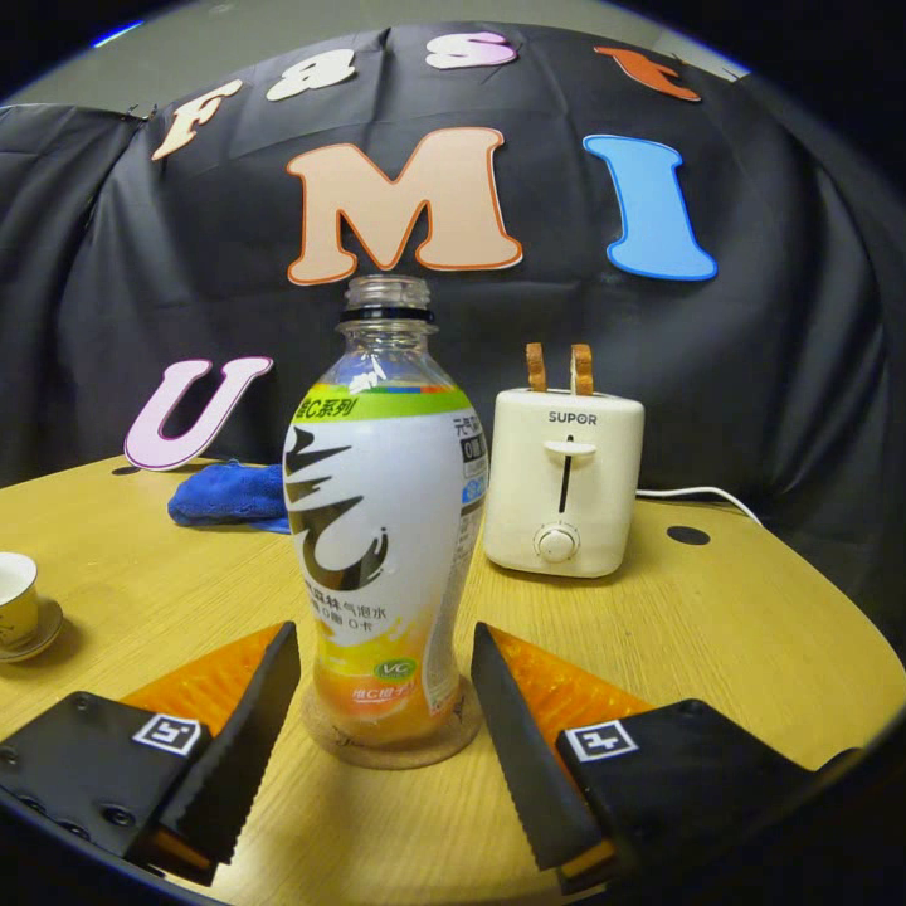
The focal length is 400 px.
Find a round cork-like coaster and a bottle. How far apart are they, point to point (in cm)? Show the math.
Round cork-like coaster: pixel (414, 753), depth ~ 14.2 cm
Bottle: pixel (385, 457), depth ~ 10.0 cm
Gap in the image plane ~ 15.5 cm
Depth gap = 14.2 - 10.0 = 4.2 cm
Straight-line distance = sqrt(gap in the image plane**2 + depth gap**2) = sqrt(15.5**2 + 4.2**2) = 16.1 cm
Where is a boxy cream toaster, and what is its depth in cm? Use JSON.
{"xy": [565, 438], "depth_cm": 29.2}
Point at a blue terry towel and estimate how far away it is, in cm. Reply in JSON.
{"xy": [229, 492], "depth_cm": 40.1}
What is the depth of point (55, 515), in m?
0.444
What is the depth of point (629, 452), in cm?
27.8
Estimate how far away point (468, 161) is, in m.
0.472
